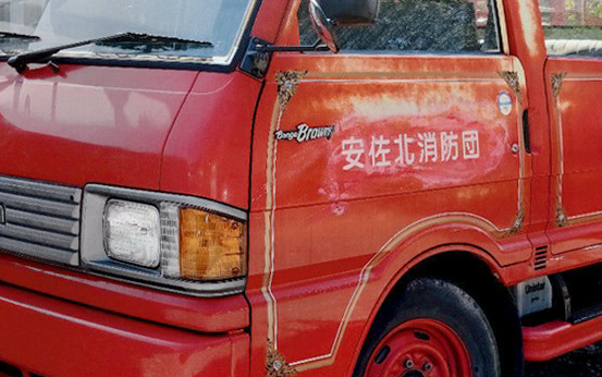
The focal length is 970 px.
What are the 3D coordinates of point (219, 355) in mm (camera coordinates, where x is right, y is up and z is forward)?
(-223, -458, 2702)

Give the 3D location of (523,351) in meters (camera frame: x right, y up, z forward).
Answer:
(0.88, -0.64, 3.83)

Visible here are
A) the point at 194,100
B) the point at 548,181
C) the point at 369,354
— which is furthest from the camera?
the point at 548,181

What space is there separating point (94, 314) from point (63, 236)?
26 cm

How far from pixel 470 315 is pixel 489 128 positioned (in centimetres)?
69

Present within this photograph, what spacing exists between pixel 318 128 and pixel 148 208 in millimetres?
585

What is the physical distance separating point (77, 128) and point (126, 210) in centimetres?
32

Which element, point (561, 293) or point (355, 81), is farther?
point (561, 293)

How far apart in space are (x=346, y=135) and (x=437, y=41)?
2.15ft

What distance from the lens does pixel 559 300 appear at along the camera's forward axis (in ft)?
13.6

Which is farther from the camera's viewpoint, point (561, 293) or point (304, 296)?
point (561, 293)

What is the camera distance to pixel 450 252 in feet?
11.4

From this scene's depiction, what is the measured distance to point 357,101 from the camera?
310cm

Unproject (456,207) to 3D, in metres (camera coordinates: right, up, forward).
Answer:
(0.55, -0.07, 3.44)

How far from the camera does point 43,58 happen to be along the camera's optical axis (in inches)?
123

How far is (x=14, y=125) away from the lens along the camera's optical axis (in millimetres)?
3099

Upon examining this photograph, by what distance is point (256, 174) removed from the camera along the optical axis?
2803mm

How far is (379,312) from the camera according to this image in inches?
130

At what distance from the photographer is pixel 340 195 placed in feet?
9.99

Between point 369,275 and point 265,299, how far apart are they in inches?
17.5

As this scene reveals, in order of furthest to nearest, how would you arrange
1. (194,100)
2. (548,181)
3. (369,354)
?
(548,181) → (369,354) → (194,100)

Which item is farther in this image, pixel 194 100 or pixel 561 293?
pixel 561 293

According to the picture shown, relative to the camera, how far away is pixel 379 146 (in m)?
3.16
